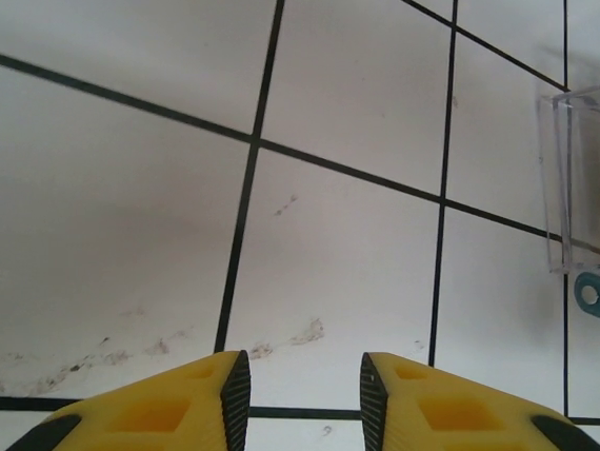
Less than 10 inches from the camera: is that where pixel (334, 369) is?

yes

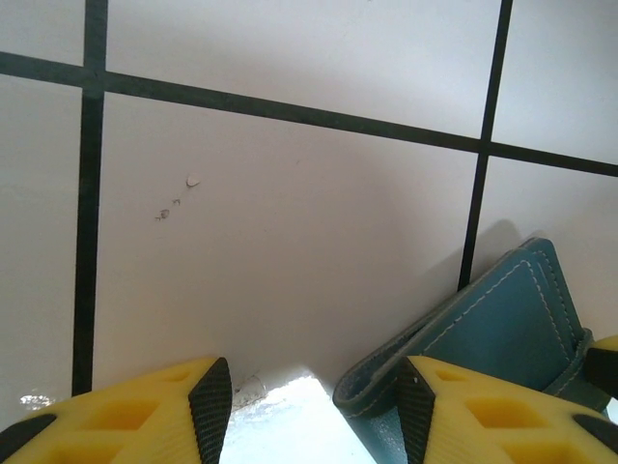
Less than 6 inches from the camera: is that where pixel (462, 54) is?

yes

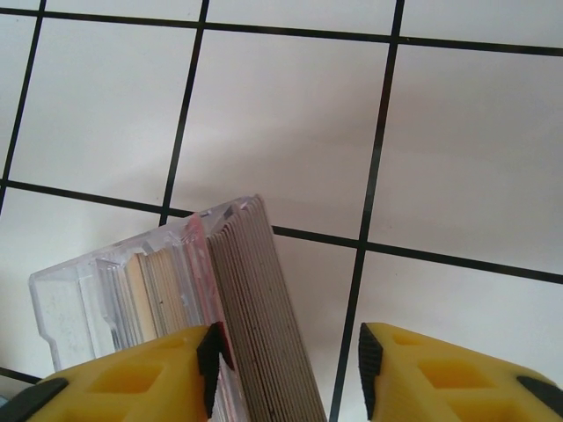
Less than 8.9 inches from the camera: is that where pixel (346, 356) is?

yes

